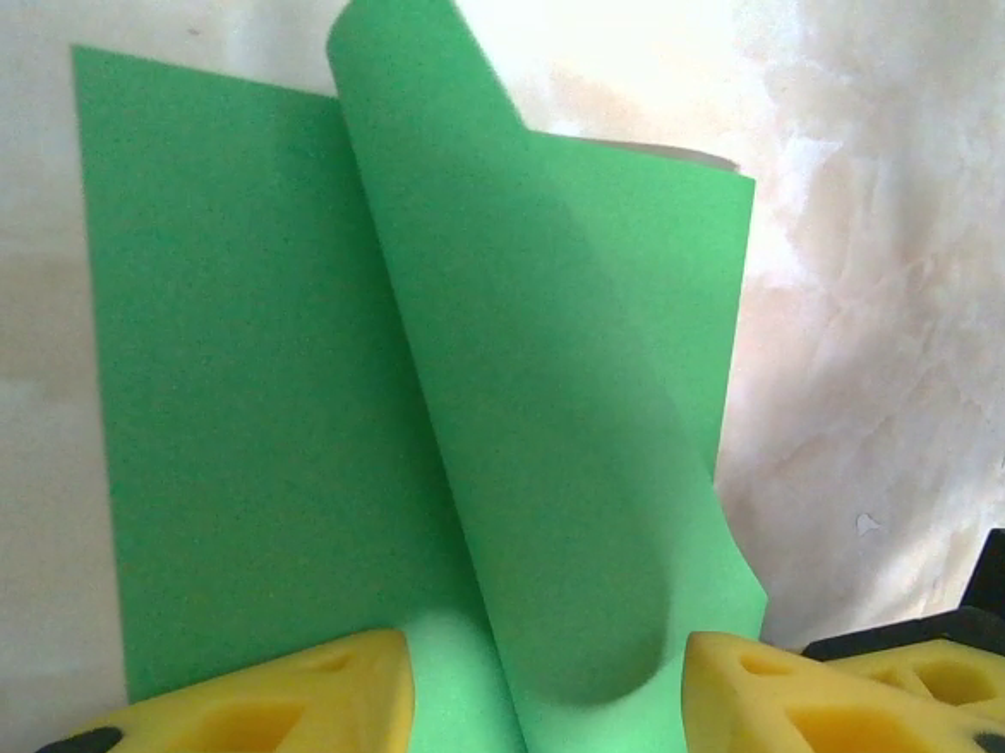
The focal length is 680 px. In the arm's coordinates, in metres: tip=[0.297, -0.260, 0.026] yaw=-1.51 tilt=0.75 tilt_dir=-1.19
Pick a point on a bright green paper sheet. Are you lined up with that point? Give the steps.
Bright green paper sheet: at (436, 424)
Spot straight below the gripper: (543, 663)
Offset right in the image ≈ -0.012 m
Offset up in the image ≈ 0.035 m
Image right, in the arm's axes = (cos(yaw), sin(yaw)) = (cos(-1.51), sin(-1.51)) = (0.061, -0.998)
Image up, in the arm's axes = (-sin(yaw), cos(yaw)) = (0.998, 0.061)
Move = offset right × image right + offset up × image up = -0.012 × (0.061, -0.998) + 0.035 × (0.998, 0.061) = (0.034, 0.014) m
Target = tip + move = (0.297, -0.260) + (0.034, 0.014) = (0.331, -0.246) m
Length of the move = √(0.034² + 0.014²) = 0.037 m
Lined up (within 0.02 m)? 0.037 ≥ 0.02, so no
